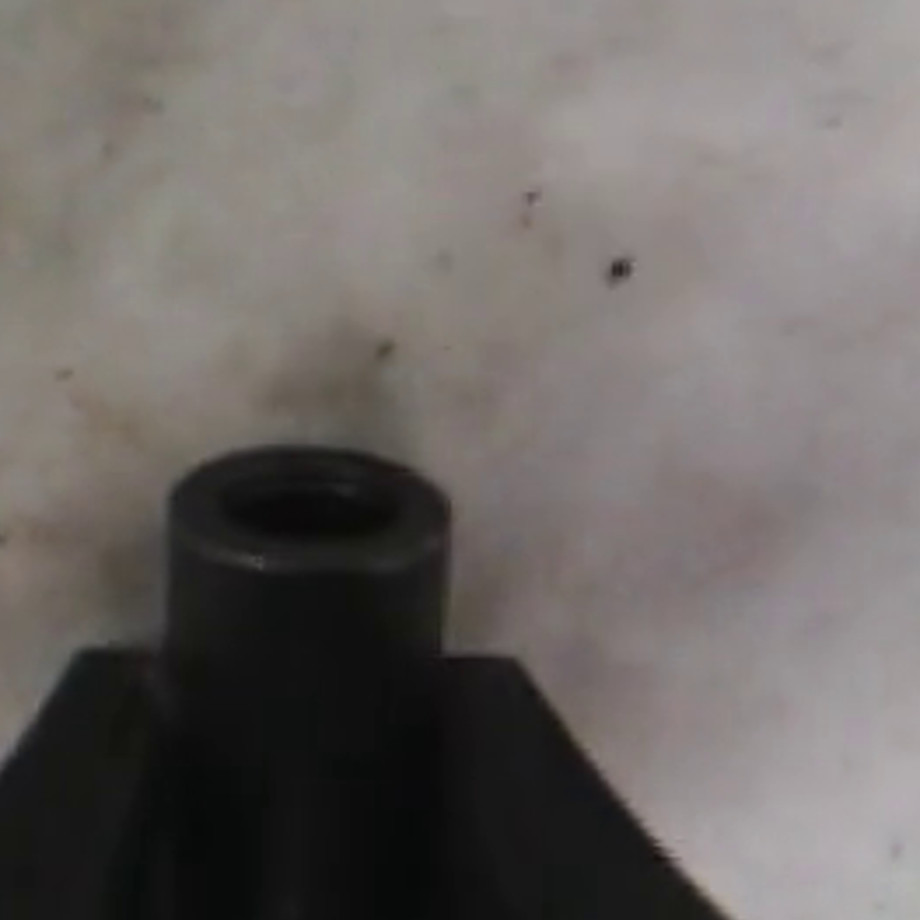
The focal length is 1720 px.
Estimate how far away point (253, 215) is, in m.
0.116
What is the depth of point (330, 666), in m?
0.100
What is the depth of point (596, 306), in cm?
12.3
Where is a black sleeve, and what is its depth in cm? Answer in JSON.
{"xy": [306, 575], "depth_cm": 9.9}
